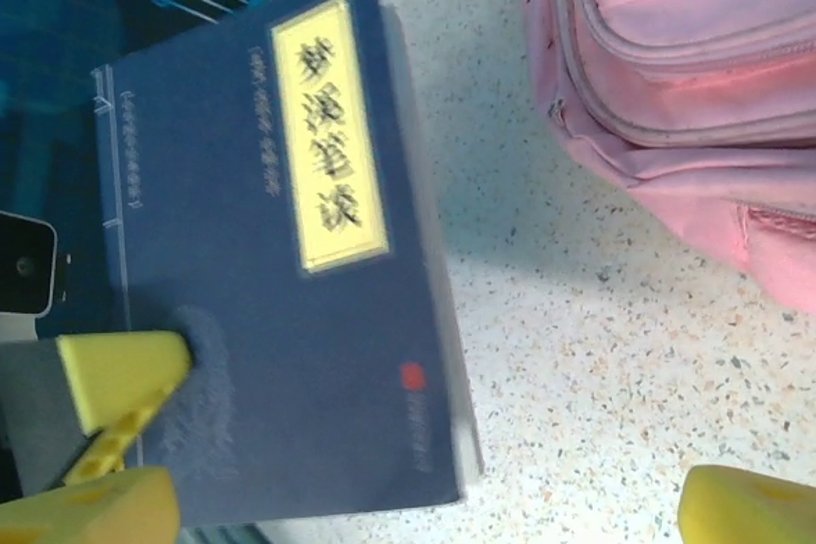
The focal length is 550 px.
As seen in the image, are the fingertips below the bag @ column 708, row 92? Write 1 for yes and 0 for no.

1.

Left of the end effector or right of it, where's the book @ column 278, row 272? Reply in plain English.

For the book @ column 278, row 272, it's left.

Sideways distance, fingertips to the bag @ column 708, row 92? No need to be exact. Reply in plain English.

For the bag @ column 708, row 92: 10 cm to the right.

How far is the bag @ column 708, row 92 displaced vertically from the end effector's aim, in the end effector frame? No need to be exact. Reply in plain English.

Target offset 5 cm up.

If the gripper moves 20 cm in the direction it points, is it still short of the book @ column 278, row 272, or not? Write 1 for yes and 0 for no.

0

